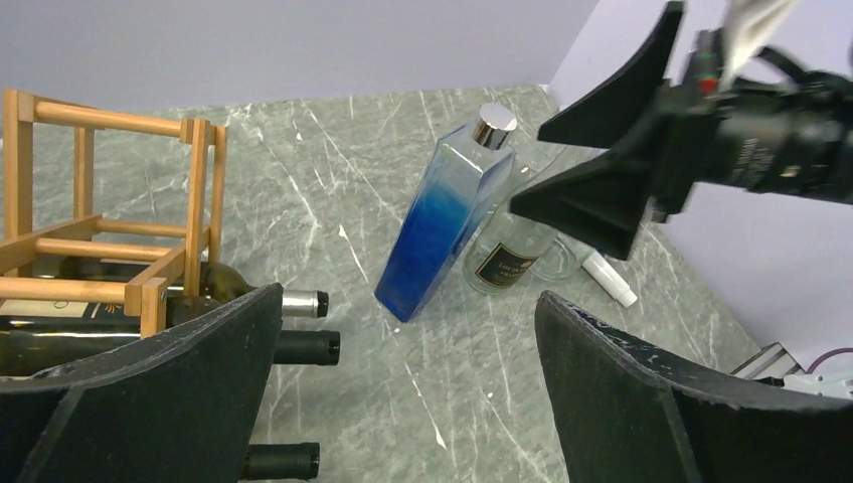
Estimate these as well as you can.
Operator: how far is the bottle at <469, 168> off the gripper centerline, left or right (millimetres)? No need to be exact.
Robot: Right by 41 millimeters
Operator: how far is the light wooden wine rack at <63, 238> off the gripper centerline, left or right (millimetres)? No need to be exact.
Robot: Left by 302 millimeters
Operator: Would the hand remain short of the bottle at <469, 168> following a 80 millimeters forward move along its axis?
Robot: Yep
Operator: Tool tip moves 330 millimeters along its heading. Still short of the light wooden wine rack at <63, 238> afterwards?
Robot: Nope
